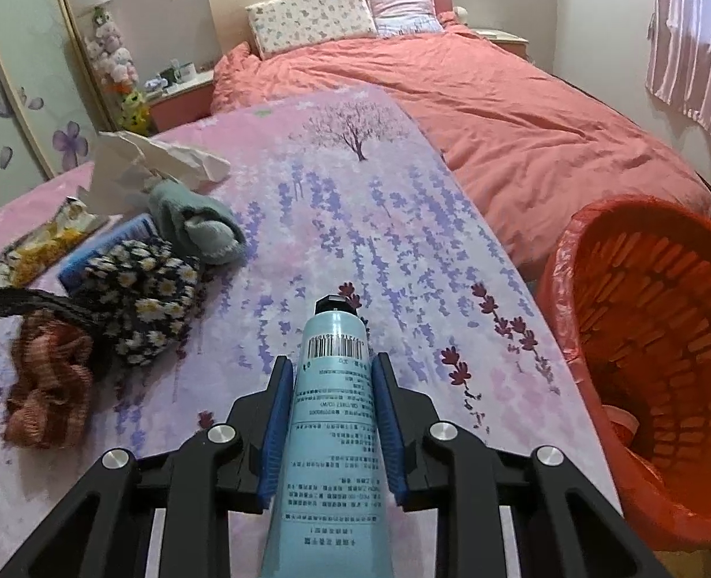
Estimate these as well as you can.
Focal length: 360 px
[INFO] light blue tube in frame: true
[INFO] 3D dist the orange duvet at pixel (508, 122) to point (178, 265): 38.8 inches
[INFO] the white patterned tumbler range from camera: can't see any white patterned tumbler
